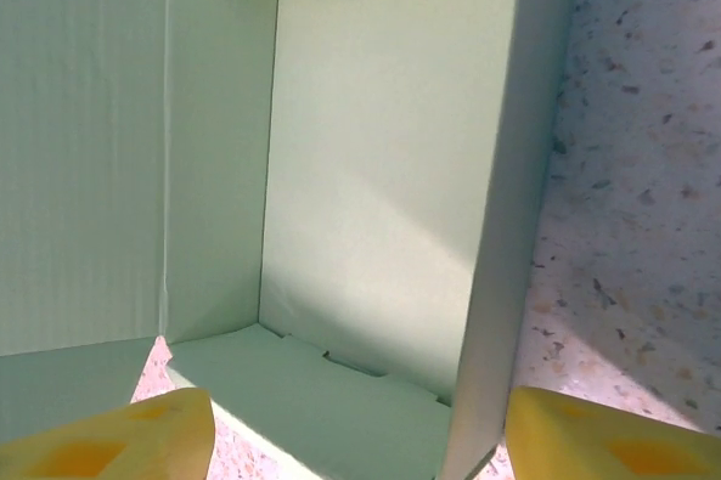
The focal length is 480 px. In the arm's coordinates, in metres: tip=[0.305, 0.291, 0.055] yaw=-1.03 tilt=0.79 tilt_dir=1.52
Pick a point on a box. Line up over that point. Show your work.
Box: at (283, 181)
Going straight down, the gripper lands at: (469, 354)
Gap right in the image: about -0.072 m
Gap up in the image: about 0.049 m
Image right, in the arm's axes = (cos(yaw), sin(yaw)) = (cos(-1.03), sin(-1.03)) = (0.515, -0.857)
Image up, in the arm's axes = (-sin(yaw), cos(yaw)) = (0.857, 0.515)
Move = gap right * image right + gap up * image up = -0.072 * (0.515, -0.857) + 0.049 * (0.857, 0.515) = (0.005, 0.087) m
Goal = tip + move = (0.305, 0.291) + (0.005, 0.087) = (0.310, 0.378) m
Distance to move = sqrt(0.005^2 + 0.087^2) = 0.087 m
Already lined up (within 0.02 m)? 0.087 >= 0.02, so no
